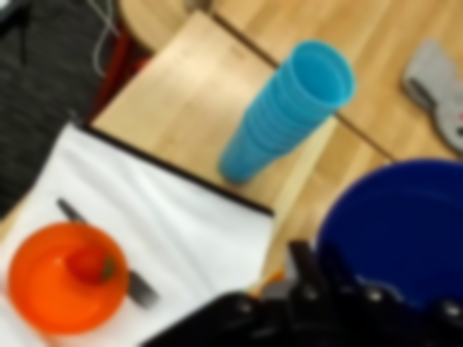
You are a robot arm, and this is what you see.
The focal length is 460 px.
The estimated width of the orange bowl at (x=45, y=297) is 5in.
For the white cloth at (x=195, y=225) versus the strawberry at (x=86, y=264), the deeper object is the white cloth.
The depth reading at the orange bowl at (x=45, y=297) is 20in.
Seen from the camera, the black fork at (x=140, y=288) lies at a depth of 21in.
